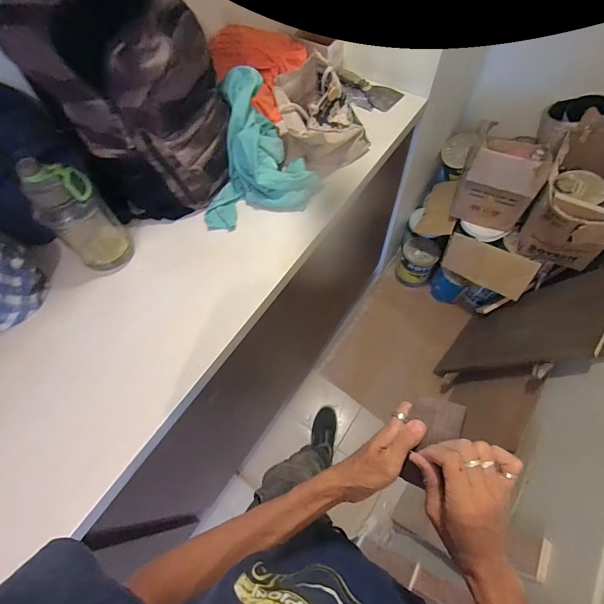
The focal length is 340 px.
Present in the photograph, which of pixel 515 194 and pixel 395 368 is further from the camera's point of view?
pixel 395 368

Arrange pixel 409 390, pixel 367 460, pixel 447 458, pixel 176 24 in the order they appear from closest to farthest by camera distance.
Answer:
pixel 447 458, pixel 367 460, pixel 176 24, pixel 409 390

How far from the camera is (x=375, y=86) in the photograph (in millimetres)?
996

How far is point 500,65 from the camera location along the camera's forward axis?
1.369 m

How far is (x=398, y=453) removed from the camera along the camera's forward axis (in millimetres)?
376

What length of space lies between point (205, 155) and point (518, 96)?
54.65 inches

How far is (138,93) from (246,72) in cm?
27.0

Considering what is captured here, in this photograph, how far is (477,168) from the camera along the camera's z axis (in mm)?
1187

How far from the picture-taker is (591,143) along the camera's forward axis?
1.178 m

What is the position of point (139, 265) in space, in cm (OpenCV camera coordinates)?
(-35.7, -8.1, 74.2)

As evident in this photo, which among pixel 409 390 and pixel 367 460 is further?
pixel 409 390

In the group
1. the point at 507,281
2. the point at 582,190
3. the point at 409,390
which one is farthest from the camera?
the point at 409,390

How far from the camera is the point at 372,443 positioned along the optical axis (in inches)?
15.49

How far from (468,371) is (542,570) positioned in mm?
712

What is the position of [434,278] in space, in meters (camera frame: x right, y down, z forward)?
(0.628, -0.112, 1.597)

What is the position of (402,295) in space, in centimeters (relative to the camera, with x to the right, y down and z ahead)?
(51.5, -3.4, 172.4)

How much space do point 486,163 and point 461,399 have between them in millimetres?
876

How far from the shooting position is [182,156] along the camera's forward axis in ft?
2.280

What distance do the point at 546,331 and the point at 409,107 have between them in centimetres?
82.5

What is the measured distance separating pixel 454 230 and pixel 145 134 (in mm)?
1218

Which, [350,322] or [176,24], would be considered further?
[350,322]

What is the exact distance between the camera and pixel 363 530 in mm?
1262

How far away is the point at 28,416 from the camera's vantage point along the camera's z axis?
0.617 meters
